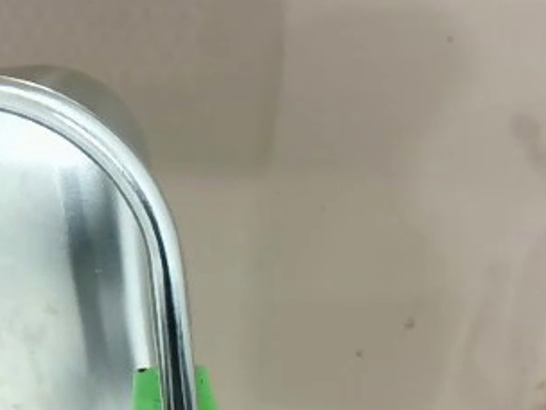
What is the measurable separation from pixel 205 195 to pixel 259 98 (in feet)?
0.15

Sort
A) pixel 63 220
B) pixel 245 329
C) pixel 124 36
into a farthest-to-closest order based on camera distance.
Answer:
pixel 245 329, pixel 124 36, pixel 63 220

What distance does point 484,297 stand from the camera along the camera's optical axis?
28.5 centimetres

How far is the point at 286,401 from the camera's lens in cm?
29.8

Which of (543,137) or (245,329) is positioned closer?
(543,137)

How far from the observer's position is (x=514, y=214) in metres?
0.27

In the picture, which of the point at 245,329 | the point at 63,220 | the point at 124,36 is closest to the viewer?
the point at 63,220

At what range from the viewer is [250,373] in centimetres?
29.1

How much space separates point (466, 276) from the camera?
0.28m

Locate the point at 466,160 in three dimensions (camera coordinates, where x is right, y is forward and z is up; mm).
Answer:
(80, 264, 19)

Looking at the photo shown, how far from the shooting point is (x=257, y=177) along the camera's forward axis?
0.26 metres

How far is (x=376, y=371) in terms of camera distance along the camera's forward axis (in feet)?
0.97

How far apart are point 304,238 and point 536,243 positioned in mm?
106

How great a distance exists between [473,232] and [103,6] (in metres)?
0.18

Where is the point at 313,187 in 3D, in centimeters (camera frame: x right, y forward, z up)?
(1.6, 26.4, 0.7)

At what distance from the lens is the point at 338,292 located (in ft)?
0.92

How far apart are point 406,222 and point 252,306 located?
2.97 inches

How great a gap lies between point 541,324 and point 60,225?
0.22 meters

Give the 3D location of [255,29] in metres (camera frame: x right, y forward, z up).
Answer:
(-0.005, 0.242, 0.066)

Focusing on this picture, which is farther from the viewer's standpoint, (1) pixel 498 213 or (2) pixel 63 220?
(1) pixel 498 213

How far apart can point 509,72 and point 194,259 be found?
15.2 centimetres

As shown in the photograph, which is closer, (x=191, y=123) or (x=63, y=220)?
(x=63, y=220)

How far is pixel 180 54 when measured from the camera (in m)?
0.24
